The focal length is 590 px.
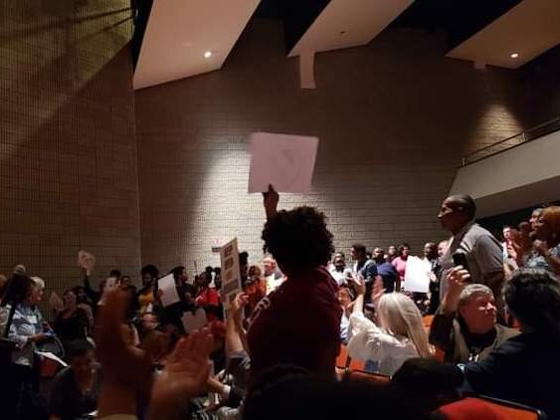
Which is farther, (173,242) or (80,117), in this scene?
(173,242)

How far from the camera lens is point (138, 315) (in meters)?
7.17

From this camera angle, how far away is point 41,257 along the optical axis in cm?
877

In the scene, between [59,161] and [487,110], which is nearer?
[59,161]

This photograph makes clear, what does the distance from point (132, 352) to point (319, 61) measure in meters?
13.7

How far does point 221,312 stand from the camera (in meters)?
7.08

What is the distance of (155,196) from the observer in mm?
12199

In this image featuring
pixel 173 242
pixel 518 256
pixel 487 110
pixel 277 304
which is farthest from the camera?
pixel 487 110

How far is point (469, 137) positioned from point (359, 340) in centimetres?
1283

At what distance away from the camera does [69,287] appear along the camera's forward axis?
9077 millimetres

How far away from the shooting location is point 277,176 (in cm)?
295

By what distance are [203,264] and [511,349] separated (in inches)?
404

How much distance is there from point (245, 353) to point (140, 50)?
29.0 ft

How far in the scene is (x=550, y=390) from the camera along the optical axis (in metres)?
2.23

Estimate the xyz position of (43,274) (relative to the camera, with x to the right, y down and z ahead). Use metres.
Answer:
(-3.55, 0.96, 8.75)

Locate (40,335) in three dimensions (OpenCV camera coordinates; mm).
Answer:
(-2260, 1187, 5503)

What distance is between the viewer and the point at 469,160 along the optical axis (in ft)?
48.9

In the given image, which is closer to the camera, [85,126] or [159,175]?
[85,126]

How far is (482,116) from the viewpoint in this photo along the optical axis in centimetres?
1524

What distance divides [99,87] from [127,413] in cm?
977

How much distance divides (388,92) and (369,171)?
215cm

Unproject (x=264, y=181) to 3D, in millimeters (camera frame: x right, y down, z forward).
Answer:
(-79, -139, 2906)

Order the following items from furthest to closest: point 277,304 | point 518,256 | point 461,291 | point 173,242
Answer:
point 173,242, point 518,256, point 461,291, point 277,304
